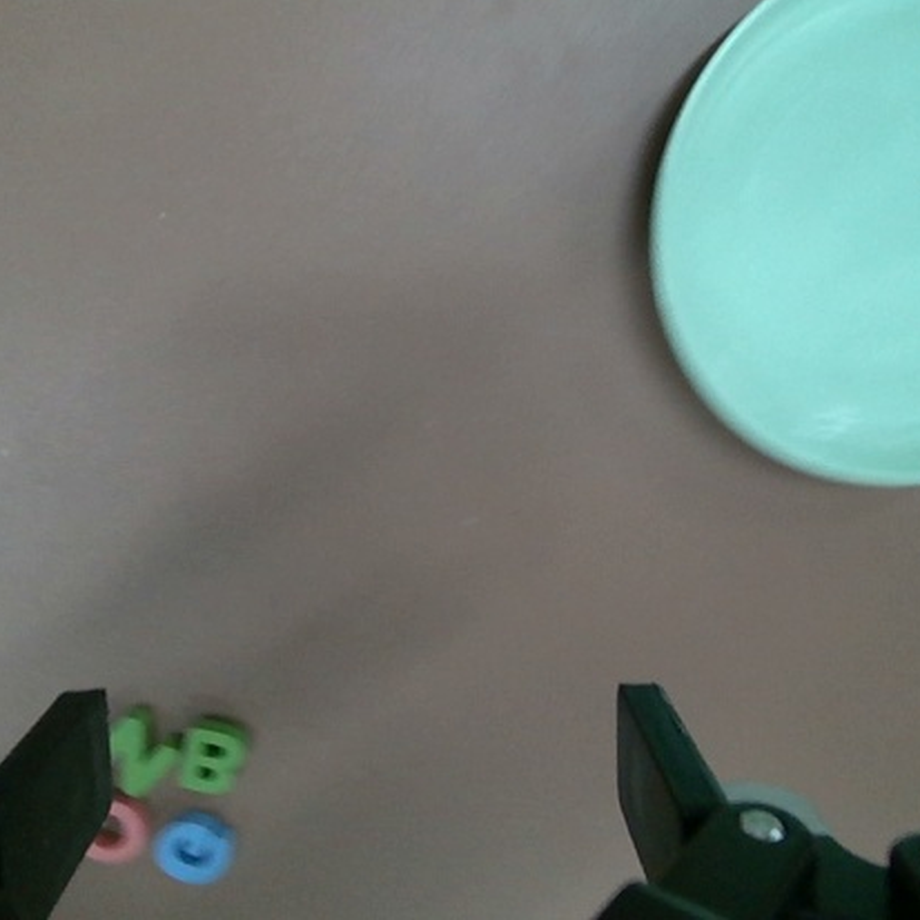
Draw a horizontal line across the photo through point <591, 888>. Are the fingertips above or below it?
above

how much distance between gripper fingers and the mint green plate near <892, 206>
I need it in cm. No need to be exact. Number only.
28

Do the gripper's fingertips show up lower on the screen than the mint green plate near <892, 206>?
yes

